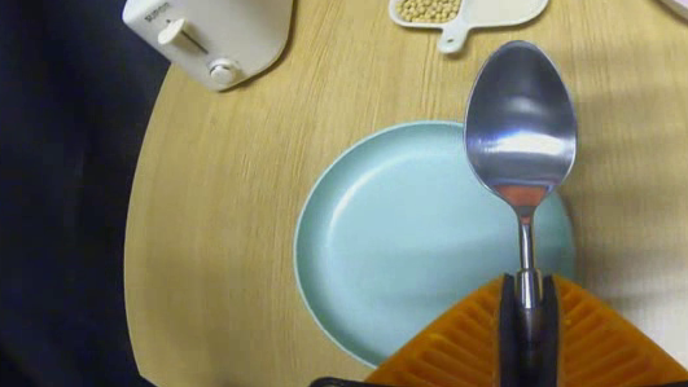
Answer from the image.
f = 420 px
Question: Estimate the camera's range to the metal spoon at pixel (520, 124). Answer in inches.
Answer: 5.4 inches

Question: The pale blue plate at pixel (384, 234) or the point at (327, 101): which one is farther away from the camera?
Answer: The point at (327, 101)

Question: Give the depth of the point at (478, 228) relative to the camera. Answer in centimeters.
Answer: 29.5 centimeters

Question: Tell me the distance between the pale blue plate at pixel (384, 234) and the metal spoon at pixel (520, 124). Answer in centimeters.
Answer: 20.9 centimeters

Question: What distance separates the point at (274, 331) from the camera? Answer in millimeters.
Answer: 380 millimeters

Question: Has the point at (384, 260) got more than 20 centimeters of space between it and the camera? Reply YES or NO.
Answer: YES

